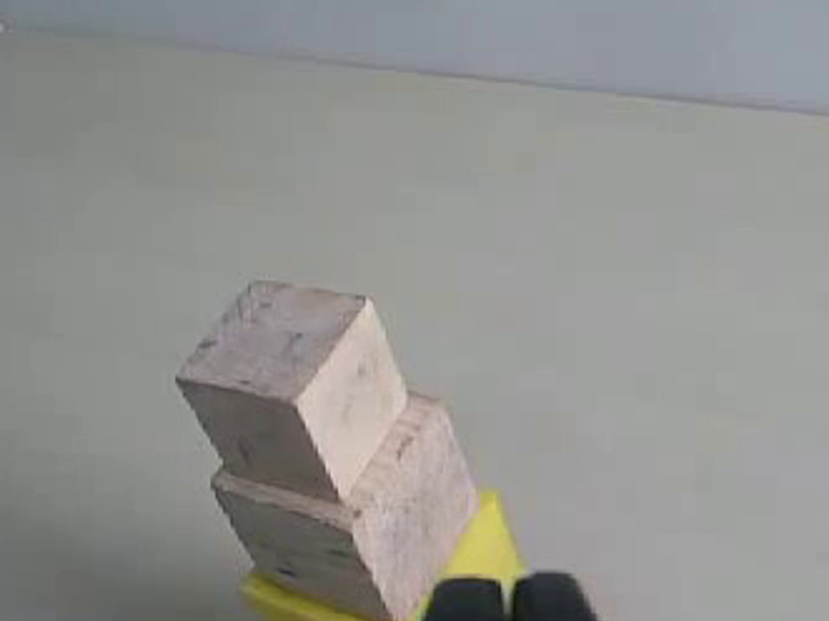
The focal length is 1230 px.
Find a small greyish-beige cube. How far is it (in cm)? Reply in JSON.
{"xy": [291, 386], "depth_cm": 31.0}
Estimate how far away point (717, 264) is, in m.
0.642
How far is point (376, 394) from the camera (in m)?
0.335
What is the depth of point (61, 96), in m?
0.910
